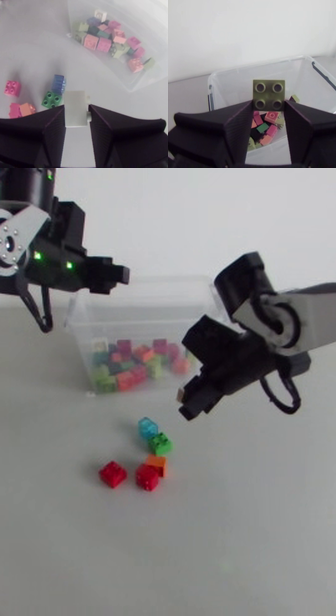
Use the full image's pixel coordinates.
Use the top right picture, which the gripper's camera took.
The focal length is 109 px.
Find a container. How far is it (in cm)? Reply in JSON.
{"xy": [320, 74], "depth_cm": 28.0}
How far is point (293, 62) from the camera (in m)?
0.30
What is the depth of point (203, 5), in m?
0.28
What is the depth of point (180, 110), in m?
0.30
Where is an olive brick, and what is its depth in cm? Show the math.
Location: (268, 95)
Edges: (252, 95), (284, 95)
Size in pixels = 284 − 252 = 32 px
Actual size ≈ 3.0 cm
Distance = focal length × actual size / size in pixels = 109 × 3.0 / 32 = 10.2 cm
